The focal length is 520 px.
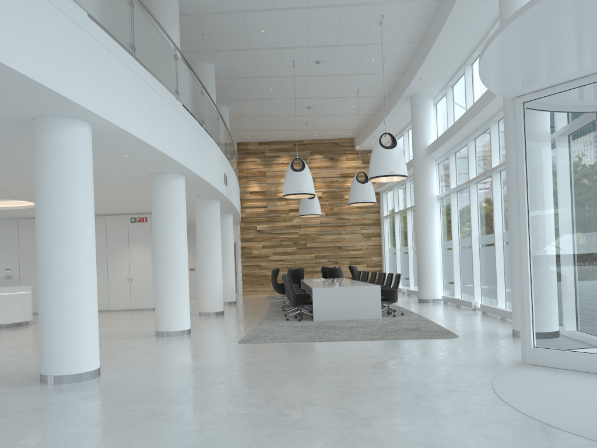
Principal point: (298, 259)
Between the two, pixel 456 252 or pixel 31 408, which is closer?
pixel 31 408

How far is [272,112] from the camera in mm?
18355

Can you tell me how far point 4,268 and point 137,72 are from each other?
39.6ft

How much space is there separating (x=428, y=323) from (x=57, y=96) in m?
7.57

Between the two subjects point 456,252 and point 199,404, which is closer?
point 199,404

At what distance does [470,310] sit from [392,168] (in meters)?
4.12

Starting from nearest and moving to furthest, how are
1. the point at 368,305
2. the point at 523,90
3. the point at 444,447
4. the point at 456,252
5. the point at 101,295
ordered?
the point at 444,447, the point at 523,90, the point at 368,305, the point at 456,252, the point at 101,295

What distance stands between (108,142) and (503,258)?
27.3ft

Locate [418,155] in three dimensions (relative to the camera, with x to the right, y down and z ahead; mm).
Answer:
(3532, -3075, 15242)

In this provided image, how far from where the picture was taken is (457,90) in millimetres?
14003

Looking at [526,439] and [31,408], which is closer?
[526,439]

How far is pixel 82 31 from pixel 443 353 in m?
5.91

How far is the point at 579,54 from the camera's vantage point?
4.83 metres

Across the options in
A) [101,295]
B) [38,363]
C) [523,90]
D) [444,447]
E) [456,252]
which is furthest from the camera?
[101,295]

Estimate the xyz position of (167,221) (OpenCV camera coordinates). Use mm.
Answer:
(-2479, -725, 9750)

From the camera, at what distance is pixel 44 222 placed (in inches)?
235

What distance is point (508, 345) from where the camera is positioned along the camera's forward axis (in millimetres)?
7412

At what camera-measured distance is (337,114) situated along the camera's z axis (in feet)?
62.0

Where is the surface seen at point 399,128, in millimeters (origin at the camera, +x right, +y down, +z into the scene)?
(3747, -4858, 19150)

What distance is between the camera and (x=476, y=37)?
11455 mm

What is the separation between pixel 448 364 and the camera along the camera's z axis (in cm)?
623

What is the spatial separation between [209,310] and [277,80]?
7.00 metres

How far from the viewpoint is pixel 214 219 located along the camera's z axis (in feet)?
44.9
